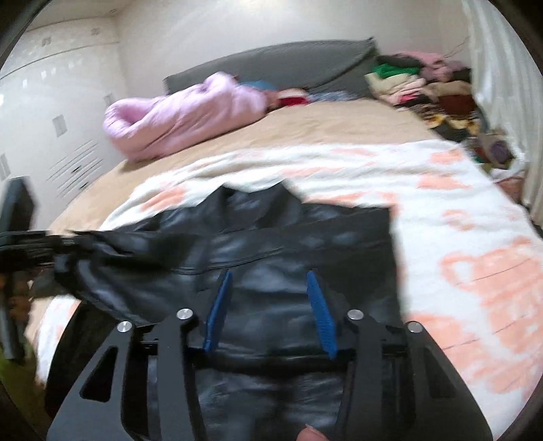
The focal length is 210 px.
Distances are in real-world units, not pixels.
[request] Measure point (389, 183) to point (218, 329), straight line. Roughly is fine.
[reply] Around 0.40 m
[request] Is point (303, 159) nearer the camera than point (218, 329), or is it the reverse?
[reply] Point (218, 329)
[request] Looking at this photo, what's the depth of point (274, 100)? Roughly is fine.
[reply] Around 1.29 m
[request] Range to point (397, 137)? Roughly is fine.
[reply] Around 0.58 m
